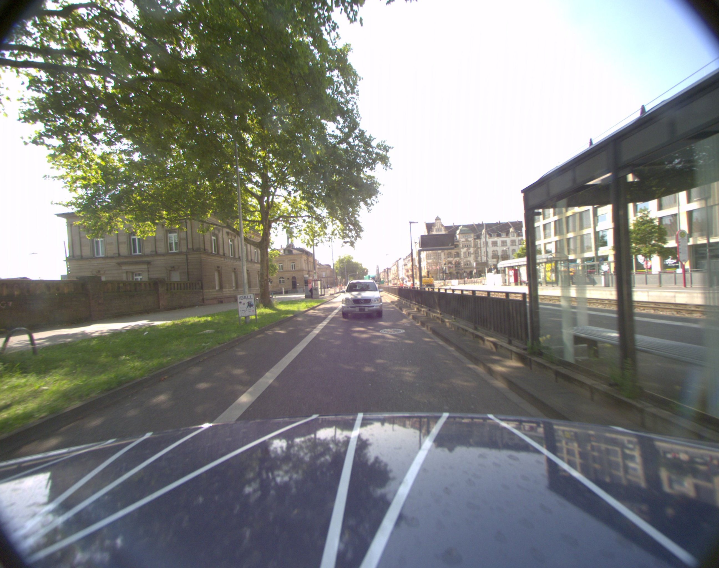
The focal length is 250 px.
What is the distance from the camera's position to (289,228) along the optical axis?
24.9m

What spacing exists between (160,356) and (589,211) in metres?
9.03

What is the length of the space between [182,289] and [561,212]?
25870 mm

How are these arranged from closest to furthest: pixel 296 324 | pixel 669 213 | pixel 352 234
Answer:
pixel 296 324 → pixel 352 234 → pixel 669 213

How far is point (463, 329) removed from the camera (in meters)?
6.85

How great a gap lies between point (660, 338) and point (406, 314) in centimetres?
833

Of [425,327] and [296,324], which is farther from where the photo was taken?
[296,324]

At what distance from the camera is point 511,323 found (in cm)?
441

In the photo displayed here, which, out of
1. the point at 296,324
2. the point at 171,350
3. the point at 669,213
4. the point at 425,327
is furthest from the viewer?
the point at 669,213

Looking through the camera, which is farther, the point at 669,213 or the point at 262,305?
the point at 669,213

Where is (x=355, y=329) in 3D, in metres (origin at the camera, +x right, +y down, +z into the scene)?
(-0.19, 1.58, 9.25)

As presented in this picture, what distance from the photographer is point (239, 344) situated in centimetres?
716

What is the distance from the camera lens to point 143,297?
1775 cm

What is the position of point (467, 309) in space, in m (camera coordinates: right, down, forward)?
(2.67, 0.58, 6.32)

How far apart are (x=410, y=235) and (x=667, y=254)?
96.9 ft

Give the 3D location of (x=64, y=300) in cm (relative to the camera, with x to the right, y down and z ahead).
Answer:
(-1539, 69, 1310)

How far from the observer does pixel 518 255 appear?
4546 centimetres

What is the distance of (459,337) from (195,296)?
24.3 meters

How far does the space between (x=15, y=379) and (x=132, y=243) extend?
1053 inches

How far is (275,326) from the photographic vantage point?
32.6ft

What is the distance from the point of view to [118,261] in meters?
24.3

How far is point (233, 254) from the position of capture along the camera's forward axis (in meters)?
30.9

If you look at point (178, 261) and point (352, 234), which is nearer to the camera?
point (352, 234)
